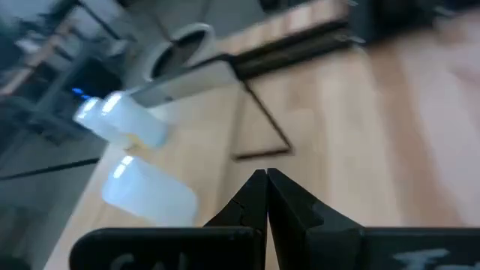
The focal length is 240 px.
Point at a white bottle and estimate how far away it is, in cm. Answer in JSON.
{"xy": [144, 191], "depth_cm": 15.6}
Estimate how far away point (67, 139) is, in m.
2.89
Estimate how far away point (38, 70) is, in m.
2.68
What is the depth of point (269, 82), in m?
0.45
